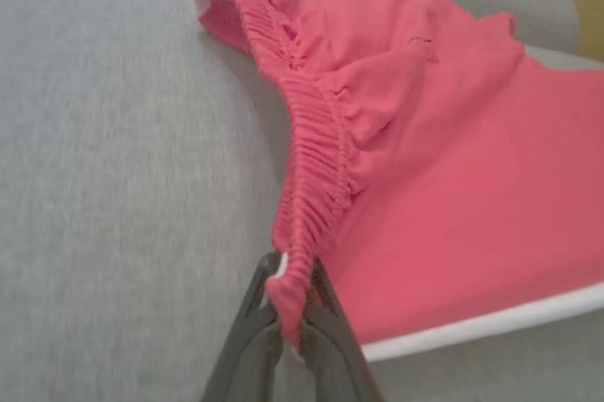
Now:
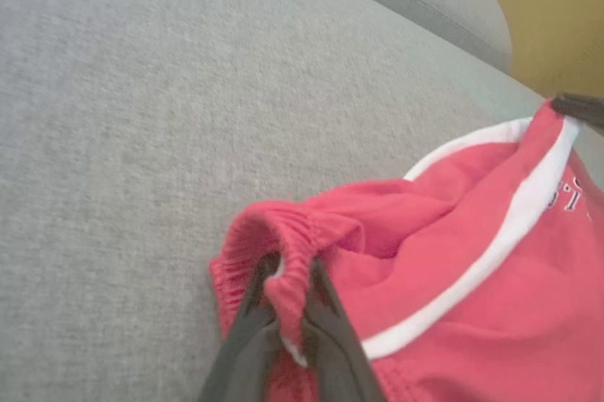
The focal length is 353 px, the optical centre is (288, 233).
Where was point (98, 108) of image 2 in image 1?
[107, 316]
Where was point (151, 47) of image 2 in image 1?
[158, 203]
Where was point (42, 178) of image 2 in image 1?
out of view
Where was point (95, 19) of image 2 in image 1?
[91, 189]
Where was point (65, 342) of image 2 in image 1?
out of view
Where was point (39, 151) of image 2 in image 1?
out of view
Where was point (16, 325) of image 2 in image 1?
out of view
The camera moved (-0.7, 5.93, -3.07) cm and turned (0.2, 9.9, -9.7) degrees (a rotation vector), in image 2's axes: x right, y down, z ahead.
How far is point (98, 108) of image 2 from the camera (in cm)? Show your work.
Same point in image 1: (107, 316)
Lens distortion: small
Without the rotation = (107, 316) rotated by (-0.2, -9.9, 9.7) degrees = (8, 286)
Shift in y = 286 − 108 = 178 px
Pixels from centre = 286 − 233 = 53 px
Depth = (focal length × move down − pixels from centre × move ahead) / shift = (353 × 5.93 − 53 × (-3.07)) / 178 = (2093.29 − (-162.71)) / 178 = 2256 / 178 = 12.7 cm
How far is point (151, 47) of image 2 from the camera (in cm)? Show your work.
Same point in image 1: (158, 203)
Lens distortion: small
Without the rotation = (158, 203) rotated by (-0.2, -9.9, 9.7) degrees = (91, 173)
Shift in y = 173 − 47 = 126 px
Pixels from centre = 173 − 233 = -60 px
Depth = (focal length × move down − pixels from centre × move ahead) / shift = (353 × 5.93 − (-60) × (-3.07)) / 126 = (2093.29 − 184.2) / 126 = 1909.09 / 126 = 15.2 cm
